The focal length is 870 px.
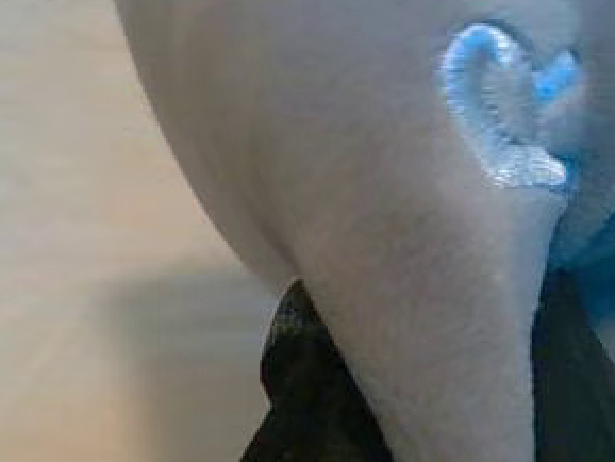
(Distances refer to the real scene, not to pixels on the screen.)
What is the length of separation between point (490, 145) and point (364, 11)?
16 millimetres

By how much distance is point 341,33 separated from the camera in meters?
0.07

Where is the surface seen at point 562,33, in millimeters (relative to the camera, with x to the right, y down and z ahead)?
(22, -17, 74)

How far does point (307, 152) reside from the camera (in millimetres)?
72

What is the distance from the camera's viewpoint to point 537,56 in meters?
0.07

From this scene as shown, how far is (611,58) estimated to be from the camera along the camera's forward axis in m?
0.08

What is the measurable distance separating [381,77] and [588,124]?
21mm

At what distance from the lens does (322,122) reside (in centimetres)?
7.1

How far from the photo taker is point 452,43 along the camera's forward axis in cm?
6.8

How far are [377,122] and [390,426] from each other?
0.02 m

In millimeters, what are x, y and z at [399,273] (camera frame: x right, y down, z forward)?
(7, 3, 64)

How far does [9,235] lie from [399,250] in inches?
16.78

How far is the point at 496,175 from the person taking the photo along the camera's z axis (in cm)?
6.5

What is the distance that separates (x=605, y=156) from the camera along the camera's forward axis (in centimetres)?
7.8

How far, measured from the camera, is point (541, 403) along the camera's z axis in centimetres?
6.1

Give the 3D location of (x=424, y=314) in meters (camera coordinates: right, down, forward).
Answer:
(0.008, 0.006, 0.062)
